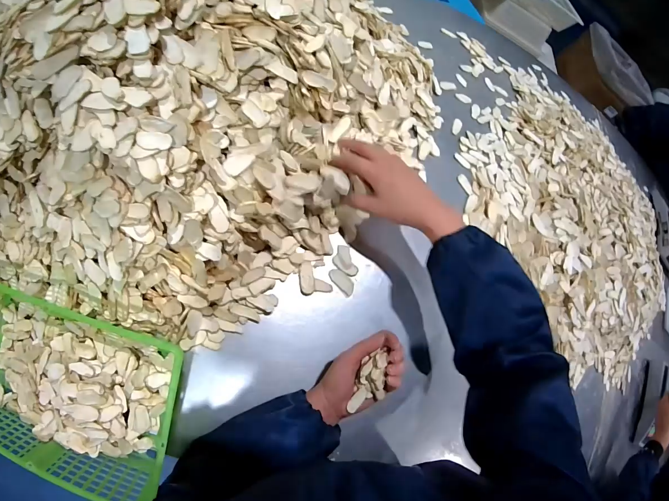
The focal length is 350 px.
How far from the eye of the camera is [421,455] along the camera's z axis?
0.435m

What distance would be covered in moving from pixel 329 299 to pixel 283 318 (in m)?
0.065

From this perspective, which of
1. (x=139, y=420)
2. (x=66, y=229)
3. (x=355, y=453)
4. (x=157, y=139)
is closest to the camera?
(x=157, y=139)

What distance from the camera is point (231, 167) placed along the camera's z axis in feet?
1.184

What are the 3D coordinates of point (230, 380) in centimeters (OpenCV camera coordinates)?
(-13.3, 16.5, 40.4)

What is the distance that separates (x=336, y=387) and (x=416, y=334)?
0.492ft

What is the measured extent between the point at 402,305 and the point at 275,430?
0.240 m

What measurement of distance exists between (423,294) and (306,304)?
16.8 centimetres

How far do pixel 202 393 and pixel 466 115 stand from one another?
660 millimetres

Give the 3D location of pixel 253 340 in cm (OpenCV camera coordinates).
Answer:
(-10.4, 11.5, 42.3)

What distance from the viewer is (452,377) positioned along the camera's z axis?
46.7 centimetres

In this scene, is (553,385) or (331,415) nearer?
(553,385)

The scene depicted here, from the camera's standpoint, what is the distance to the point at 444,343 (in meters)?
0.475

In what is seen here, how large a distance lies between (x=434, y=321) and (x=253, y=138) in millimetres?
344

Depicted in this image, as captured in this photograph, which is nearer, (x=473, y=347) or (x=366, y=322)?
(x=473, y=347)

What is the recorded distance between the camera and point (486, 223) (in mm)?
524

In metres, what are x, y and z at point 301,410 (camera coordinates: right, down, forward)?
(-0.035, 0.180, 0.357)

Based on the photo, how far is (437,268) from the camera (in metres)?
0.371

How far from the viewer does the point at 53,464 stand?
0.836ft

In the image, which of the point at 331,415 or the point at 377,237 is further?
the point at 377,237

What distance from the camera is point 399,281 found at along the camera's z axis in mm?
478

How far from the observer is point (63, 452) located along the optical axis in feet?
0.935

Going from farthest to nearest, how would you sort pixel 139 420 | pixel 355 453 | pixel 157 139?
pixel 355 453, pixel 139 420, pixel 157 139
